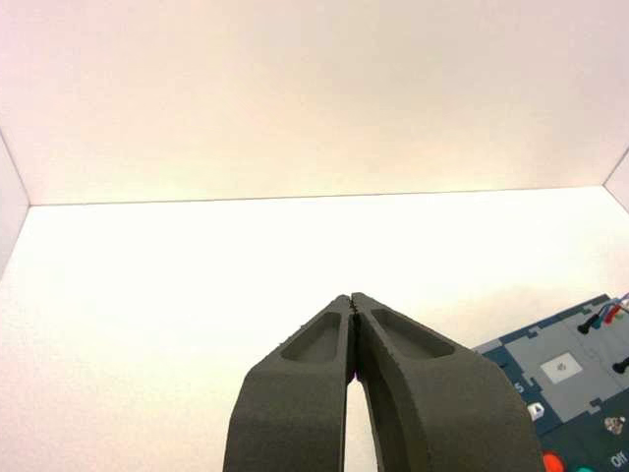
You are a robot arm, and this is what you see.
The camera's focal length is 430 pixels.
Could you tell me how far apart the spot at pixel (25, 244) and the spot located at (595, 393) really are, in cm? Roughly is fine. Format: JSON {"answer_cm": 77}
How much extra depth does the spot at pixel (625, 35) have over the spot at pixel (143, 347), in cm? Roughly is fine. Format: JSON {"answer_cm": 9}
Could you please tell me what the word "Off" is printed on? The panel at the lower right
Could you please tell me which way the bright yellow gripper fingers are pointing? The gripper fingers are actually dark grey rather than bright yellow, and they point towards the top of the photo.
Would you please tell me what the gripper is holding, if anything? The gripper doesn't appear to be holding anything at its fingertips.
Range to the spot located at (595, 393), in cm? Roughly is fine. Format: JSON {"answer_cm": 45}
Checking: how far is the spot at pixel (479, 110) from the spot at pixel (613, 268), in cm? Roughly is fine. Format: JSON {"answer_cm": 36}
